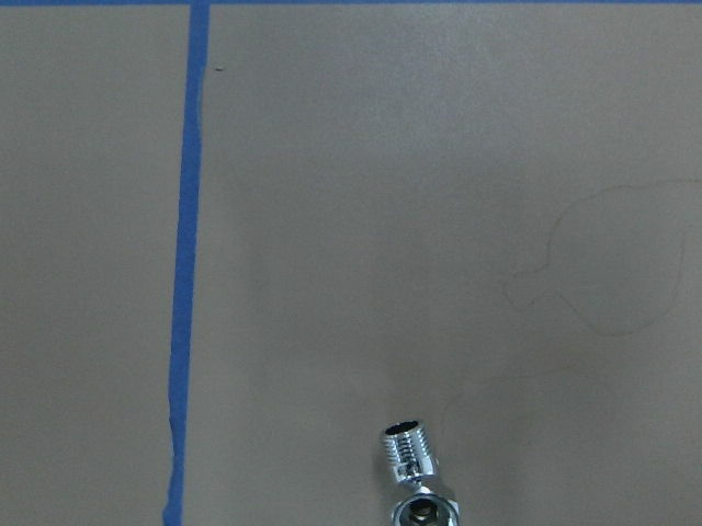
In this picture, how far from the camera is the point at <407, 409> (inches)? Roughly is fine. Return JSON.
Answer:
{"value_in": 9}
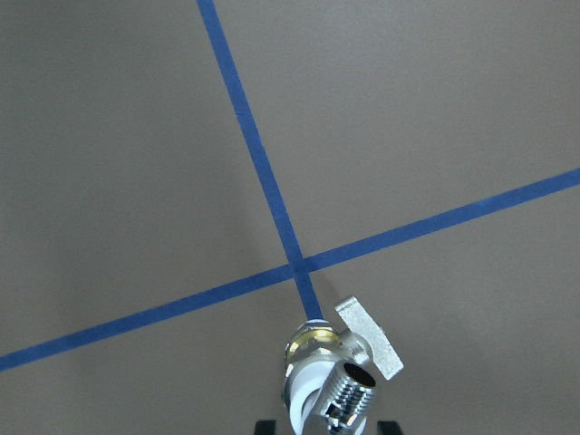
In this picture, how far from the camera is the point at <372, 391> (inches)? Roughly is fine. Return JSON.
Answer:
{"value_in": 6}
